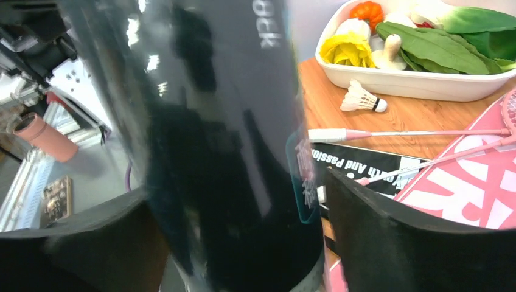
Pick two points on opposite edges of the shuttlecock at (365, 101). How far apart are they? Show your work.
Actual span: about 8.2 cm
Endpoints: (345, 94), (385, 109)
Span in the image = sqrt((385 - 345)^2 + (109 - 94)^2) = 43 px
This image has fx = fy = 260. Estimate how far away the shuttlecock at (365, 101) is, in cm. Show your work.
Distance from the camera = focal length * actual span / span in the image = 260 * 8.2 / 43 = 49.6 cm
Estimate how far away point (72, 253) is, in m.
0.061
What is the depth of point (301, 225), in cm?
10.0
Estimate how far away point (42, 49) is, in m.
0.416
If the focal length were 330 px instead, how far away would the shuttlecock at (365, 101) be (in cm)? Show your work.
Distance from the camera = focal length * actual span / span in the image = 330 * 8.2 / 43 = 62.9 cm
